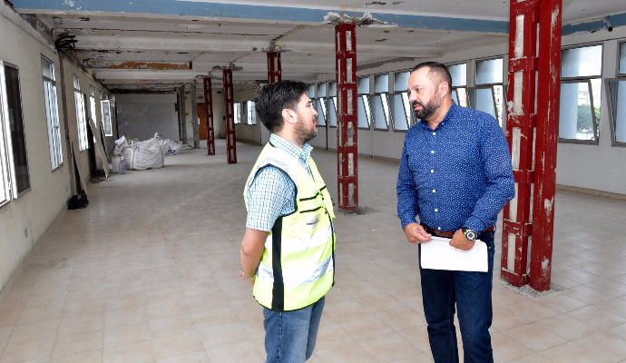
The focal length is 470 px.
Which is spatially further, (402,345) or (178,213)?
(178,213)

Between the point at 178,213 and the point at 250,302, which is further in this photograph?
the point at 178,213

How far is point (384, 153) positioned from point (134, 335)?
37.9ft

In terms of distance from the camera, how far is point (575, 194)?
7.99m

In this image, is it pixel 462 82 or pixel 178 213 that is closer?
pixel 178 213

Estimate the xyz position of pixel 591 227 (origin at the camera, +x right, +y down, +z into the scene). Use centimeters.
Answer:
(341, 56, 575)

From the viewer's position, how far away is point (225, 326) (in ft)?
10.7

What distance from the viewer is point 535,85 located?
3523 mm

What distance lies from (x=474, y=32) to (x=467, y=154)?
6.33 meters

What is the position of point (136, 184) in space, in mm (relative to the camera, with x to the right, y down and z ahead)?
(-3832, 69, 10188)

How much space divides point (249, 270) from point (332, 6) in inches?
207

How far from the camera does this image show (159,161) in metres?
13.3

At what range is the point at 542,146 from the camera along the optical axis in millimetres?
3480

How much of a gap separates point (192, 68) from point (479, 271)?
12.8 metres

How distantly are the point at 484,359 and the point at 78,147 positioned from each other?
8.79 m

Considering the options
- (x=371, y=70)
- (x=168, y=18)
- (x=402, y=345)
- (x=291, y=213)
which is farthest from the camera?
(x=371, y=70)

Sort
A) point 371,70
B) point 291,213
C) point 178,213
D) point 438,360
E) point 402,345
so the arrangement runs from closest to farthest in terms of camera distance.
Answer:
point 291,213 → point 438,360 → point 402,345 → point 178,213 → point 371,70

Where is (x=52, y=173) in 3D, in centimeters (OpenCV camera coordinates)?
(-364, -11, 655)

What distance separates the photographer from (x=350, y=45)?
6.64m

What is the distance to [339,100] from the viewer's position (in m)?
6.73

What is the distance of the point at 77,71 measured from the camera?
33.8ft

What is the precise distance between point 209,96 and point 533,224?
46.4 ft

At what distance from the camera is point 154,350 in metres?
2.96
